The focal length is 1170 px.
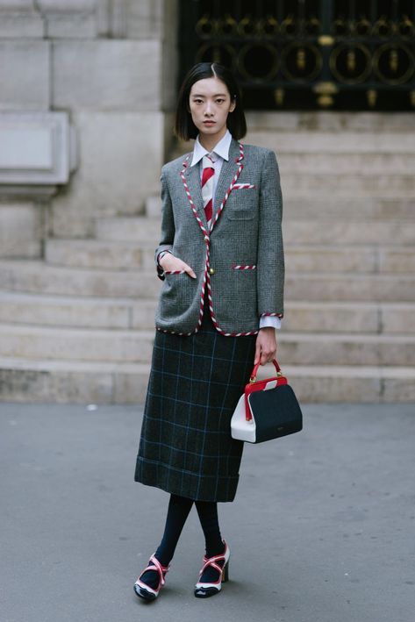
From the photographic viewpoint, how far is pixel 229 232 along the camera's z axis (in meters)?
4.27

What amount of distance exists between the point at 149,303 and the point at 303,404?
4.35 ft

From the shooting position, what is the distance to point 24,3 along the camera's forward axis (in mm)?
9289

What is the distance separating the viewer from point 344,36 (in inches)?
416

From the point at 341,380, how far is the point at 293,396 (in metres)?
3.19

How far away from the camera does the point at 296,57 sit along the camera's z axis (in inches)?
433

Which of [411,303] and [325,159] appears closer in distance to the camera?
[411,303]

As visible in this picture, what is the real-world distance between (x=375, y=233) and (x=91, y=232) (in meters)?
2.30

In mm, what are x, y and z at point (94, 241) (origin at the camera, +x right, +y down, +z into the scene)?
(-877, -537, 9039)

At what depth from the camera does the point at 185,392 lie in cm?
436

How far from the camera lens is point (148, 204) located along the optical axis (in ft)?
30.5

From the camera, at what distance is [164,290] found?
4.36 m

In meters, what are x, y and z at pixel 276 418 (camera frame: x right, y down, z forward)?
(0.25, 0.39, 4.19)

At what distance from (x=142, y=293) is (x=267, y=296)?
162 inches

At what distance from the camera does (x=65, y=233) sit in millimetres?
9484

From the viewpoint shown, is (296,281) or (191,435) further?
(296,281)

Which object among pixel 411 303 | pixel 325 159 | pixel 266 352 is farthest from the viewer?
pixel 325 159

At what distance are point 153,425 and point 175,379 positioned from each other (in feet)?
0.69

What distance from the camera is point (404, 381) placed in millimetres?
7430

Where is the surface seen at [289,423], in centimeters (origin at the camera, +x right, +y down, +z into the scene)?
(30, 41, 423)

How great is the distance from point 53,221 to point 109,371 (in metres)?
2.36

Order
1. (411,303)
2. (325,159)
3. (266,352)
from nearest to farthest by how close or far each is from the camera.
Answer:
(266,352), (411,303), (325,159)

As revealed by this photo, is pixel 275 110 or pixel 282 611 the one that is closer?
pixel 282 611
